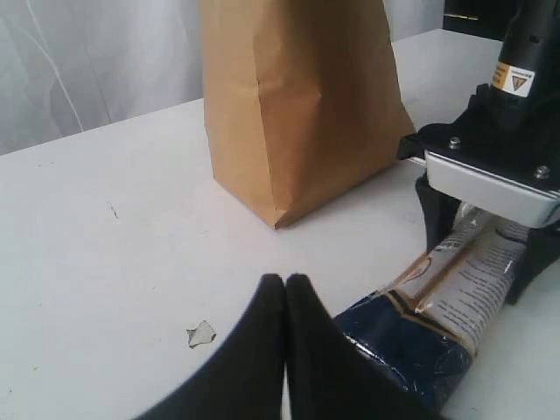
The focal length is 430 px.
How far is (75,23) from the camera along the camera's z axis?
69.9 centimetres

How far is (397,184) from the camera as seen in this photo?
47.7 cm

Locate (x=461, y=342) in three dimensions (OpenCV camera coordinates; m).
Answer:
(0.116, 0.096, 0.276)

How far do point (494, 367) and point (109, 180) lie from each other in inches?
17.99

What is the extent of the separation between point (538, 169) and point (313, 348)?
0.671 ft

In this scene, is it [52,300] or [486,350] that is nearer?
[486,350]

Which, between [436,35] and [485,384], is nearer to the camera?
[485,384]

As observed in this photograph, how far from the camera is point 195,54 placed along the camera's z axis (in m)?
0.788

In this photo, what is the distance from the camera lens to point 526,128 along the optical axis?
0.256m

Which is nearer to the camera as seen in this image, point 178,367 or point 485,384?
point 485,384

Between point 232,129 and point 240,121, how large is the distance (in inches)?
0.90

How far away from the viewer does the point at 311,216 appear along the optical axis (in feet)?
1.449

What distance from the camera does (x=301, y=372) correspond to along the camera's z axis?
0.074m

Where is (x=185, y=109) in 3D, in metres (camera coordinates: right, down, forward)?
(-0.155, -0.135, 0.722)

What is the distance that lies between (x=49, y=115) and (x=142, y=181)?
0.317m

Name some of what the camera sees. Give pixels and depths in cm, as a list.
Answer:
- bag (297, 105): 35.1 cm

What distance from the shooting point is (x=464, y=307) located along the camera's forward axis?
0.971 feet

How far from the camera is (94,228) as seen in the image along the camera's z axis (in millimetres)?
461
